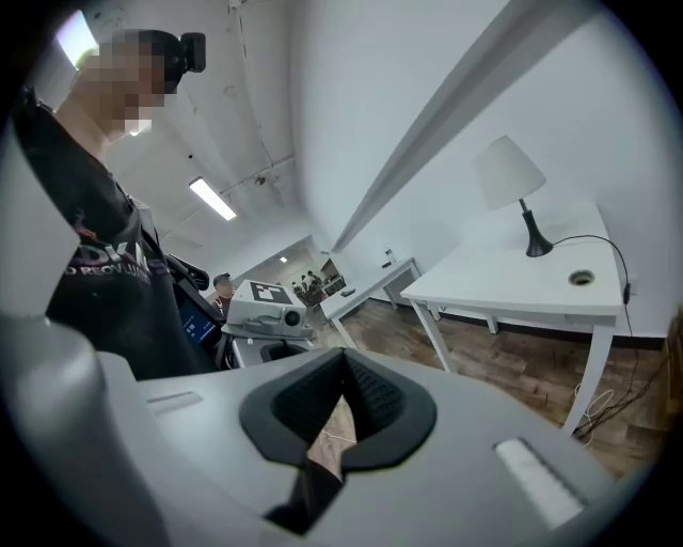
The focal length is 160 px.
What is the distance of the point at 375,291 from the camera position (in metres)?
1.399

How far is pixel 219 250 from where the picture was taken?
10.315 feet

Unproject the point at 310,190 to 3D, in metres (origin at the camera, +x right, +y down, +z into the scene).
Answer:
(-0.608, -1.383, 2.602)

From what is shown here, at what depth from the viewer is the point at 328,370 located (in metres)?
0.081

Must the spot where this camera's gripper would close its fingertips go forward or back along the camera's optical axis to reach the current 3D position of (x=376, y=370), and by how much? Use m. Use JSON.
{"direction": "back", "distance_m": 0.034}

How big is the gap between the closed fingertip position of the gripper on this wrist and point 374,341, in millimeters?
2023

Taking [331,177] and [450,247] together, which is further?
[331,177]

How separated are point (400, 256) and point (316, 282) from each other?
3.102m

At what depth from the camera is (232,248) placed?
10.613 feet

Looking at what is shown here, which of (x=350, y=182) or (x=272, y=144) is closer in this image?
(x=350, y=182)

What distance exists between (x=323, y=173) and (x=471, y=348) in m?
2.310

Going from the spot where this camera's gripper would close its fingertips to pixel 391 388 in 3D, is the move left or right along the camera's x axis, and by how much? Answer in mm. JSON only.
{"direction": "right", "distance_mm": 27}

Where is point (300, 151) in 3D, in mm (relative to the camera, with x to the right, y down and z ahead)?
(-647, -1727, 1980)

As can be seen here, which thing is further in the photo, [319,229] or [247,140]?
[319,229]

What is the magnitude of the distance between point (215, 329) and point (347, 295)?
1411 millimetres

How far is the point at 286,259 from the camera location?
172.69 inches

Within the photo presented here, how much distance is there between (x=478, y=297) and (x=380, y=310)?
2395 millimetres

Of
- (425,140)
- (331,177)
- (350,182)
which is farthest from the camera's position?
(331,177)

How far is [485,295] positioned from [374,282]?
1.108 m

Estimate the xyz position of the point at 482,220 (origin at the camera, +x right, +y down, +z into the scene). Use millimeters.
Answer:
(771, -277, 716)

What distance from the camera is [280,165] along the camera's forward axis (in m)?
2.238

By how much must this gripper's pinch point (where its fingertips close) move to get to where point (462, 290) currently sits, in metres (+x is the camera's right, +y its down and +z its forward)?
(0.411, 0.016, 0.373)

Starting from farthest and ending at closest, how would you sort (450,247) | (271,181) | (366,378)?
(271,181)
(450,247)
(366,378)

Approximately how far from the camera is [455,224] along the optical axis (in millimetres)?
904

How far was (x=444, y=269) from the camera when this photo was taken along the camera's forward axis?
0.727 metres

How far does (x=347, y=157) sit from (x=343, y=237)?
1555mm

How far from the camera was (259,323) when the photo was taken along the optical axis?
148 millimetres
